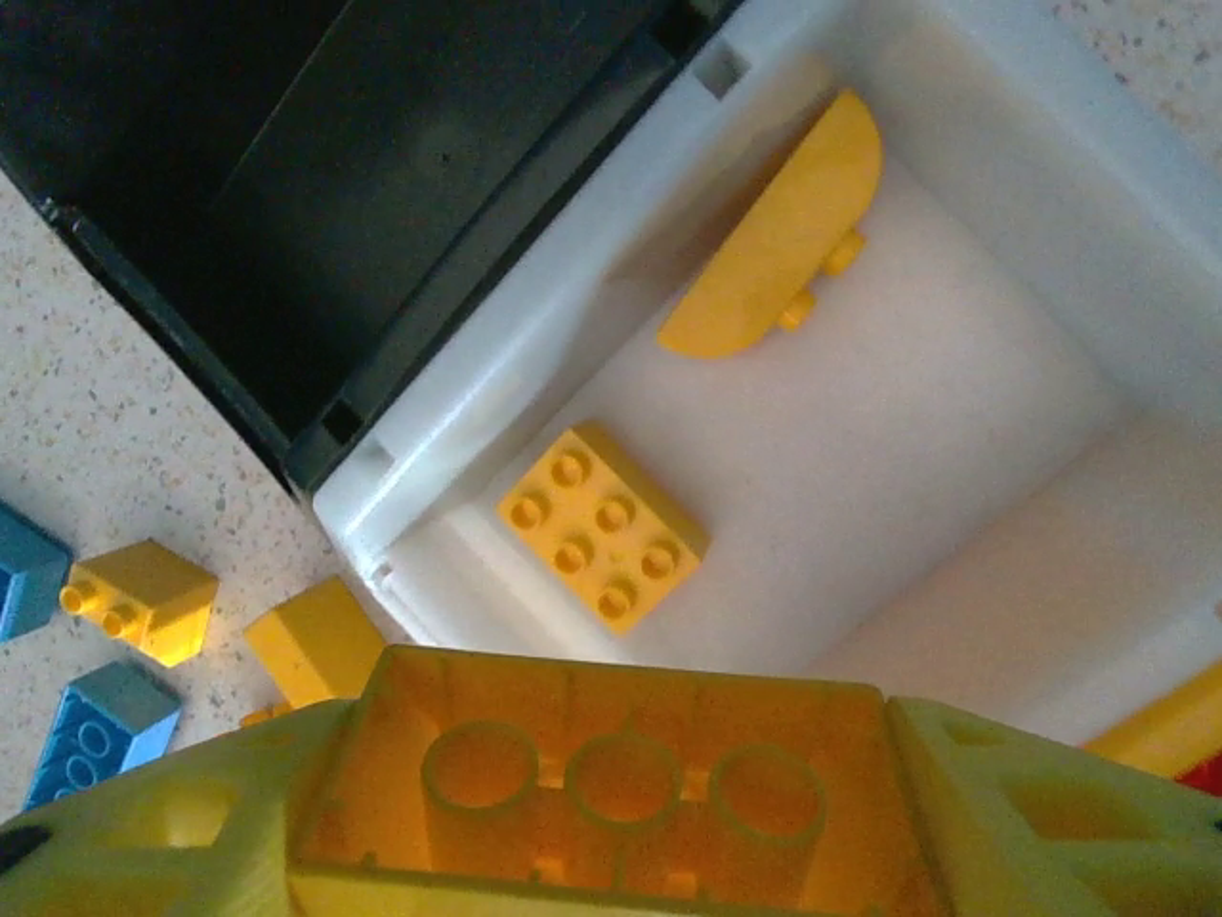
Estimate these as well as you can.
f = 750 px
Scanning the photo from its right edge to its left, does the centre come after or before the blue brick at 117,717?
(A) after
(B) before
B
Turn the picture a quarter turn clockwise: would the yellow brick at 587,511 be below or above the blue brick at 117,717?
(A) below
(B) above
A
